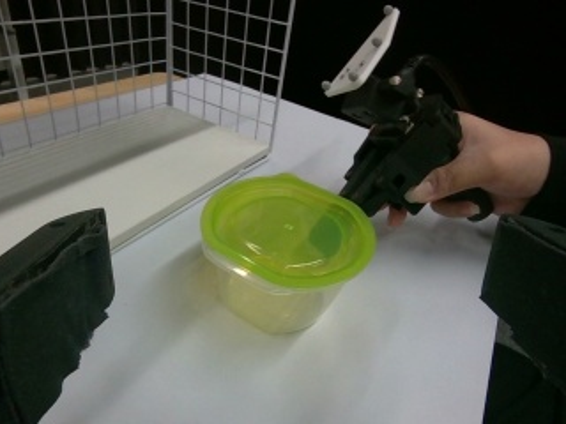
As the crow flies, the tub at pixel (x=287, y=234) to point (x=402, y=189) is 10 cm.
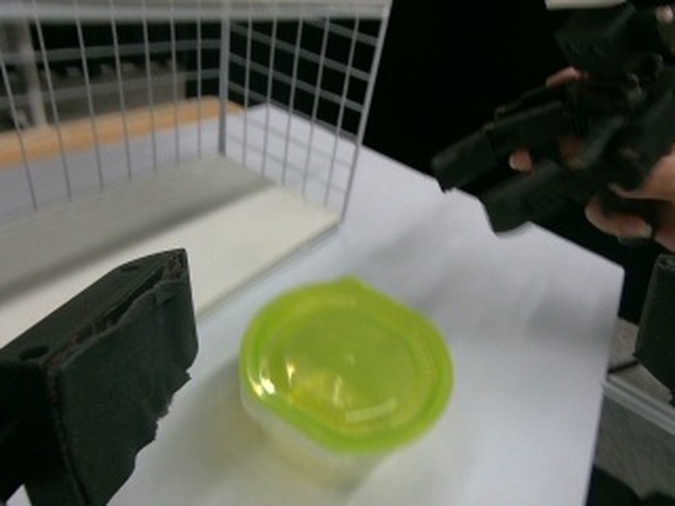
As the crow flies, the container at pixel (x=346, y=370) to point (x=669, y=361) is 16 cm.
